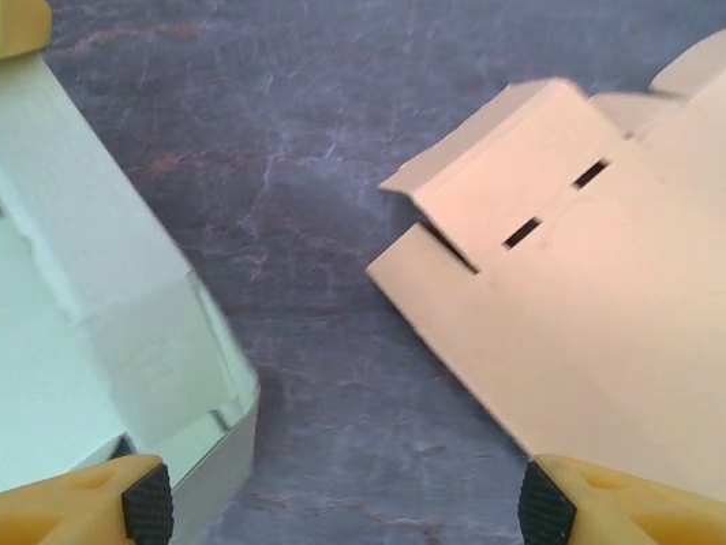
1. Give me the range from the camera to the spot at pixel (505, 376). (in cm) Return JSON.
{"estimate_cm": 23.0}
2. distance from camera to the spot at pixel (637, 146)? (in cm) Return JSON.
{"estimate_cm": 25.7}
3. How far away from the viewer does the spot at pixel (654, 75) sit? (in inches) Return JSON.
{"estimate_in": 12.4}
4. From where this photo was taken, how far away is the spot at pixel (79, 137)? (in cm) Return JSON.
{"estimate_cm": 18.3}
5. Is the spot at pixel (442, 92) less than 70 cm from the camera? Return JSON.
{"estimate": true}
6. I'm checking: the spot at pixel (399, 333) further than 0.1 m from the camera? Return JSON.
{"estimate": true}
